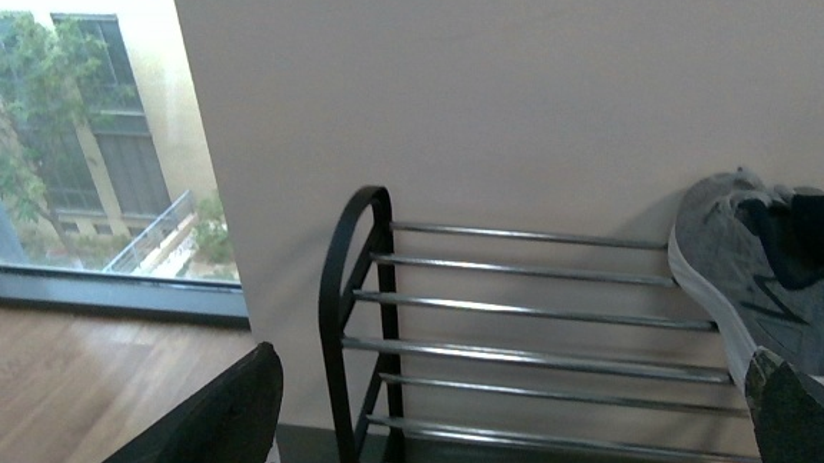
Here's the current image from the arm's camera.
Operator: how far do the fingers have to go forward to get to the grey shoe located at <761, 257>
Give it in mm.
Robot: 241 millimeters
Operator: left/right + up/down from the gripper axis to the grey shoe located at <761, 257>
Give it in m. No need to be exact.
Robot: 0.19 meters to the right; 0.13 meters down
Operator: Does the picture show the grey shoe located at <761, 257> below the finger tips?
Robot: no
